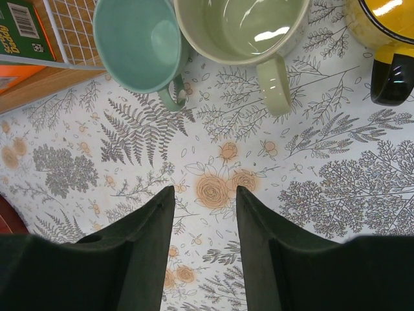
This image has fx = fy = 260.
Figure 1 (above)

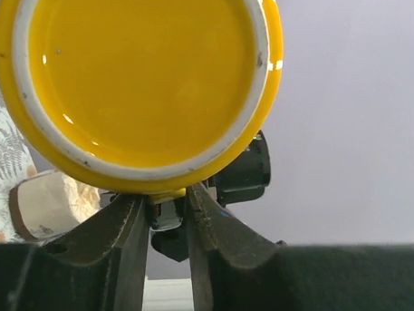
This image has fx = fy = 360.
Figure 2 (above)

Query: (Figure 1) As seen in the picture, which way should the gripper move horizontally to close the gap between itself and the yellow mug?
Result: right
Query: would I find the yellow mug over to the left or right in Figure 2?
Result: left
